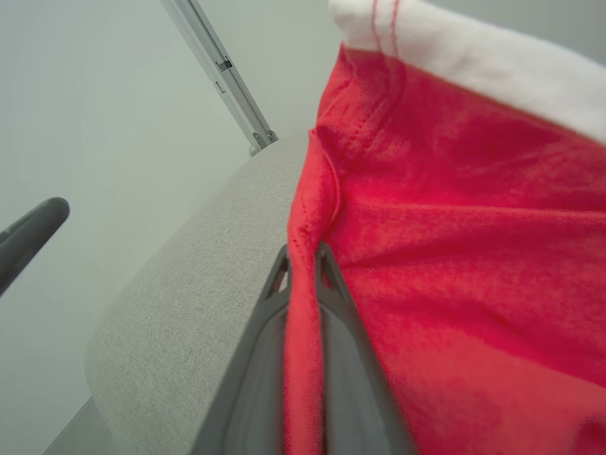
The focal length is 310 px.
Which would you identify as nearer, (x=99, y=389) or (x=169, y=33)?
(x=99, y=389)

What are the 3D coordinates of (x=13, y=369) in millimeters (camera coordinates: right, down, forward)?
(-588, 289, 589)

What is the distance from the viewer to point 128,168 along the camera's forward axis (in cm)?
74.4

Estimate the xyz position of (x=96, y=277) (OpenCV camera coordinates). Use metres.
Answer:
(-0.485, 0.118, 0.707)

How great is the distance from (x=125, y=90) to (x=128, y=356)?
669 millimetres

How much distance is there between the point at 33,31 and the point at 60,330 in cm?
63.3

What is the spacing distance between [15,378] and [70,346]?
0.110 m

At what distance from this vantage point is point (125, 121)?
2.398 ft

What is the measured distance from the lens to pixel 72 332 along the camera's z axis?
2.218 ft

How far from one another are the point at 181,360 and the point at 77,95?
68.7 cm

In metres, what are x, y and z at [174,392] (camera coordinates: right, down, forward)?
(-0.105, 0.134, 0.248)

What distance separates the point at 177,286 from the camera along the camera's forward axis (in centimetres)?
35.1

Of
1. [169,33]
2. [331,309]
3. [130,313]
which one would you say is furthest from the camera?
[169,33]

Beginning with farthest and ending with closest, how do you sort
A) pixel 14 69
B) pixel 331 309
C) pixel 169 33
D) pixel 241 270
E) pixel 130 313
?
pixel 169 33
pixel 14 69
pixel 130 313
pixel 241 270
pixel 331 309

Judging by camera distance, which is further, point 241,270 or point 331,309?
point 241,270

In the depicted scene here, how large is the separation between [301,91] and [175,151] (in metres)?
0.407

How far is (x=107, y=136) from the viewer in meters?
0.707

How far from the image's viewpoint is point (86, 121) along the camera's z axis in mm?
671

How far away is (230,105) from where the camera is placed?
96.0cm

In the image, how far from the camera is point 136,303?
37.6 cm

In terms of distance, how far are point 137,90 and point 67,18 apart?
0.190m

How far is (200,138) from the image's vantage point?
2.889 ft
